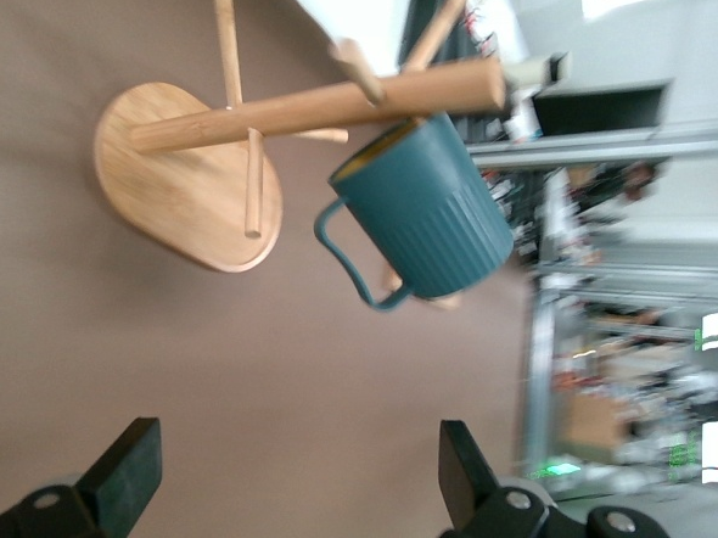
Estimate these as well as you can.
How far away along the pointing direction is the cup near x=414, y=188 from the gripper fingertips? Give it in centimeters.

9.7 centimeters.

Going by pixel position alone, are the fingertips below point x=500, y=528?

No.

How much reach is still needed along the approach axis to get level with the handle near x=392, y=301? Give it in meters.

Looks like 0.136 meters.

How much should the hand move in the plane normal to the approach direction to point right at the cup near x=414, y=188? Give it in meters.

Go 0.054 meters right and 0.088 meters up.

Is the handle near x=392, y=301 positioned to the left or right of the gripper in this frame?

The handle near x=392, y=301? right.

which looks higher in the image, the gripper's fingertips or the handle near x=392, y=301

In the image, the handle near x=392, y=301 appears higher than the gripper's fingertips.

